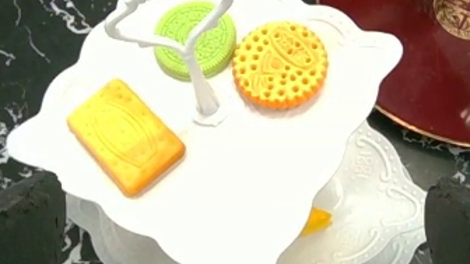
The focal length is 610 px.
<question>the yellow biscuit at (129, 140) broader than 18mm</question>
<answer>yes</answer>
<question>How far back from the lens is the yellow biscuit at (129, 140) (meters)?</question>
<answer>0.294m</answer>
